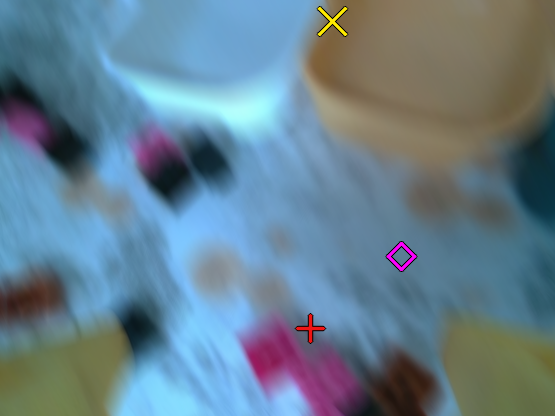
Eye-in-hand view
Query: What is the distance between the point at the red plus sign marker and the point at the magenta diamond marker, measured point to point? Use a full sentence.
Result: The point at the red plus sign marker and the point at the magenta diamond marker are 83 millimetres apart.
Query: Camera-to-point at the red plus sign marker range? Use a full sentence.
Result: The camera sees the point at the red plus sign marker at a depth of 231 millimetres.
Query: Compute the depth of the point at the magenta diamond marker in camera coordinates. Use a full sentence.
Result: The camera sees the point at the magenta diamond marker at a depth of 243 millimetres.
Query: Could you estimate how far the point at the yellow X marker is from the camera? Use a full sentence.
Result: The point at the yellow X marker appears at a camera distance of 267 millimetres.
